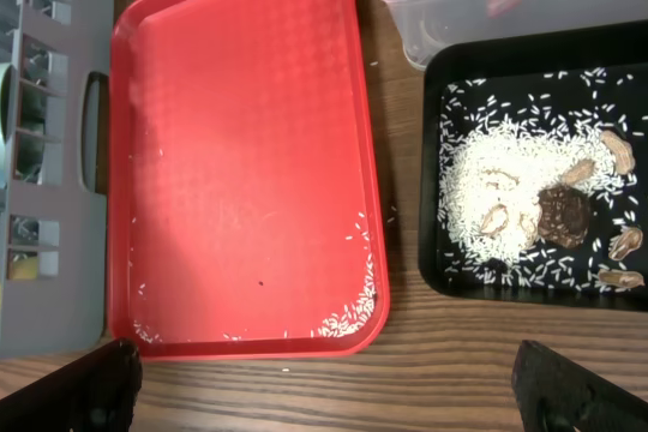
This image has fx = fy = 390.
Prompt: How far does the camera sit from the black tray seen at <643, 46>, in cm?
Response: 26.3

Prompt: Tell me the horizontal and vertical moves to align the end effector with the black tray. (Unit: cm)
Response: 21.5 right and 6.7 up

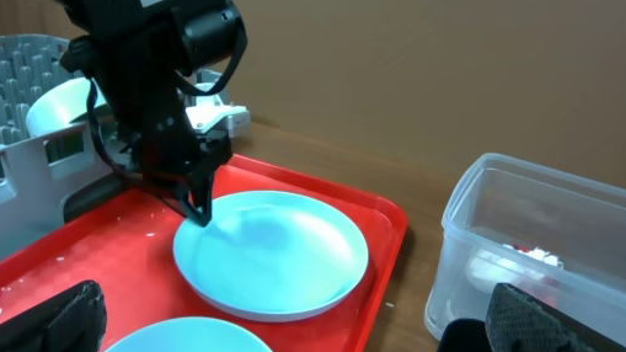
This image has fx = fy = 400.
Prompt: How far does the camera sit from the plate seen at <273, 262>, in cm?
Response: 38.2

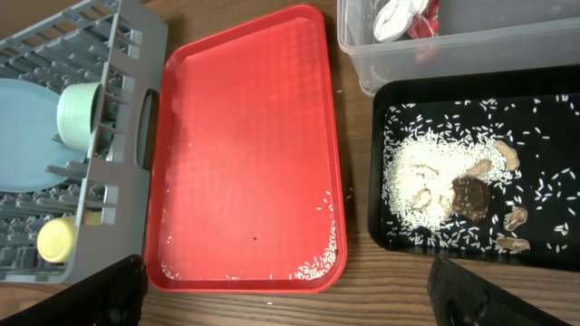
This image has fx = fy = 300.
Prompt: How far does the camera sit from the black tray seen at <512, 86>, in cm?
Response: 30.2

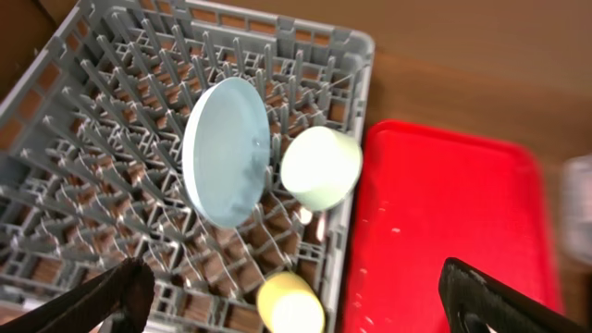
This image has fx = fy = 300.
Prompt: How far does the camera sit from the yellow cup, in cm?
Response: 31.6

